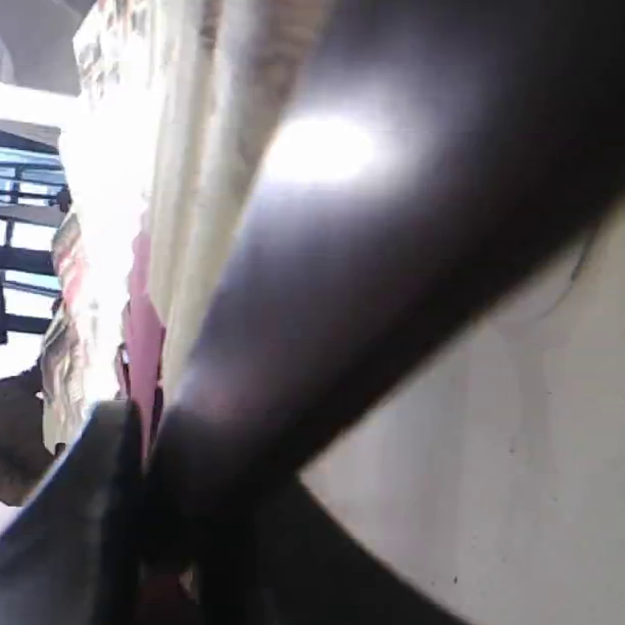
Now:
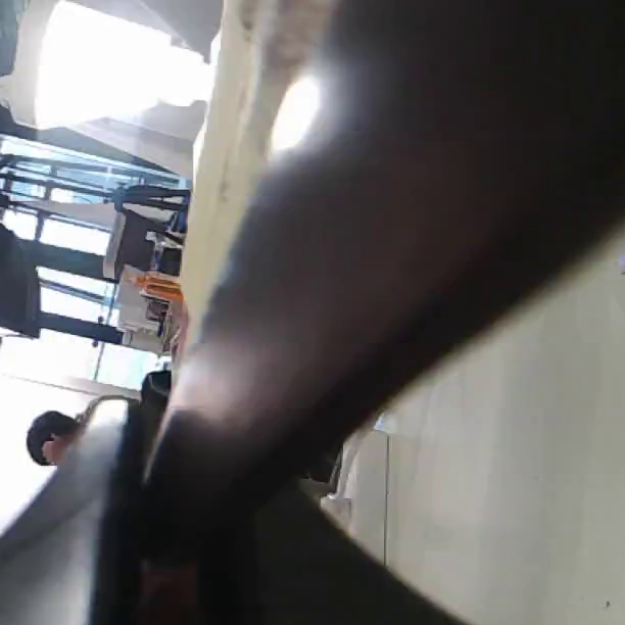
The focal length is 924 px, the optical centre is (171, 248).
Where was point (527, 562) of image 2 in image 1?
[397, 541]
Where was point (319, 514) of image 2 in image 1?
on the gripper
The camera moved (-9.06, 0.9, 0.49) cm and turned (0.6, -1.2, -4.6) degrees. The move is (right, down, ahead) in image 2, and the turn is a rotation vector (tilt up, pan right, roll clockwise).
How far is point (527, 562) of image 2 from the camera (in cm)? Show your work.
In image 1: (397, 541)
Lens distortion: small
Corrected for the turn = (397, 541) rotated by (-0.6, 1.2, 4.6) degrees = (394, 571)
Shift in x = 394 − 527 = -133 px
Pixels from centre = 394 − 171 = 223 px
Depth = (focal length × move right − pixels from centre × move ahead) ÷ shift = (924 × (-9.06) − 223 × 0.49) ÷ (-133) = (-8371.44 − 109.27) ÷ (-133) = -8480.71 ÷ (-133) = 63.8 cm
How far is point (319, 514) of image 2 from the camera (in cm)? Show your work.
In image 1: it moves with the camera, so can't triangulate
Depth by eye ≈ 8.8 cm
